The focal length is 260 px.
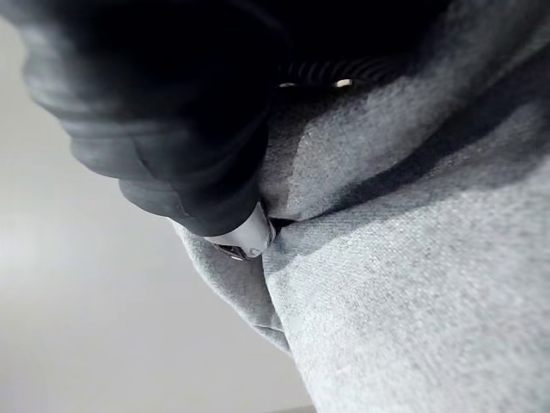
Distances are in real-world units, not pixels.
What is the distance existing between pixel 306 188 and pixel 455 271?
44 mm

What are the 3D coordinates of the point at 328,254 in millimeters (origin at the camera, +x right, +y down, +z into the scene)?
(19, 12, 81)

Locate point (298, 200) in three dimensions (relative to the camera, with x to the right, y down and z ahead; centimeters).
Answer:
(0.9, -0.5, 8.1)

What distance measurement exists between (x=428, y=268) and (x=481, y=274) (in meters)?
0.012

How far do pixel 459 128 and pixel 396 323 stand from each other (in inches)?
2.22

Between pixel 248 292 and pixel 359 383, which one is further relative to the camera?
pixel 248 292

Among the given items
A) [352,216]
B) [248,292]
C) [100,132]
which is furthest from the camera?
[248,292]

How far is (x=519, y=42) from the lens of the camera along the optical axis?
0.179 feet

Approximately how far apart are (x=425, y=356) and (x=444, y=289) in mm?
19

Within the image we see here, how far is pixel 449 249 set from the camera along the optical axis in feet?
0.221

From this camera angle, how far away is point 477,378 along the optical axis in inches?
2.42

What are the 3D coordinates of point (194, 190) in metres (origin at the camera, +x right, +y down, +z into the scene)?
(-0.020, -0.007, 0.070)

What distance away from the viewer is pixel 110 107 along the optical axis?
0.047 metres

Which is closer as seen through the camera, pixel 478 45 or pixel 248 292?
pixel 478 45

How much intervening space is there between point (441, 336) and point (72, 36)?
0.099 m

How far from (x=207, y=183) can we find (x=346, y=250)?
44 millimetres

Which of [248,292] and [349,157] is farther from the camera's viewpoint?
[248,292]

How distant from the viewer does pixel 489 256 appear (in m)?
0.061

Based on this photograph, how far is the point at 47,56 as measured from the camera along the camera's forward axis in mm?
41

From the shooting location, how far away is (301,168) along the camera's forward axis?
0.071m

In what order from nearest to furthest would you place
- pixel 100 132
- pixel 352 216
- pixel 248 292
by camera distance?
pixel 100 132, pixel 352 216, pixel 248 292

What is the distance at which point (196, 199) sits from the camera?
0.072 m

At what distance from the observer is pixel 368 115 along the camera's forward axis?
6.8cm
